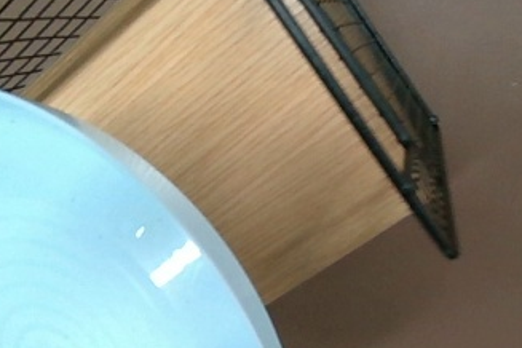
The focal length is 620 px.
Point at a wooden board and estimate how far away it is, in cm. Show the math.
Pixel: (190, 72)
Edges: (115, 7), (342, 254)
Apparent size = sqrt((342 - 115)**2 + (254 - 7)**2) = 335 px
Physical size ~ 15.1 cm
Distance = focal length * physical size / apparent size = 620 * 15.1 / 335 = 27.9 cm
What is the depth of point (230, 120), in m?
0.28
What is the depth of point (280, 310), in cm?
49.5
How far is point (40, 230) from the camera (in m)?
0.18
